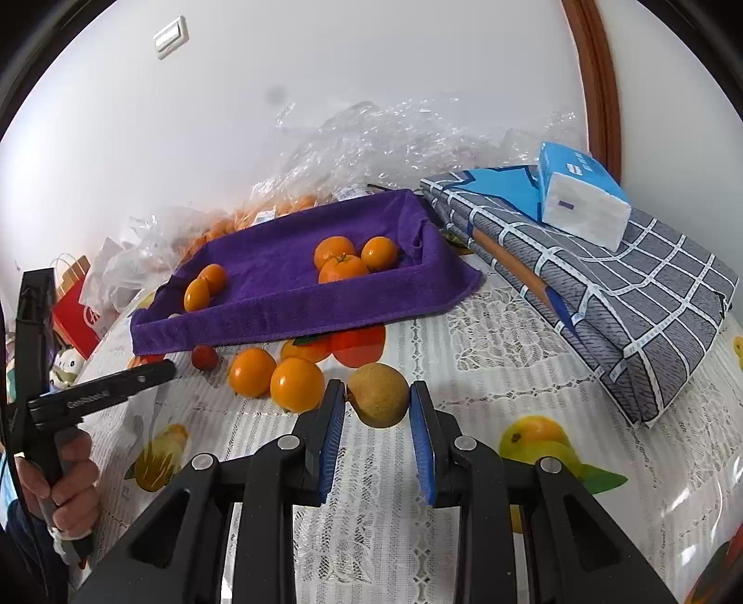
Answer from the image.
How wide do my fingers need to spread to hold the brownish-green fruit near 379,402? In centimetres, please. 2.5 centimetres
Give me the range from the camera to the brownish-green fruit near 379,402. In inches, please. 4.3 inches
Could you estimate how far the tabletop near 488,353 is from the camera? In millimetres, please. 172 millimetres
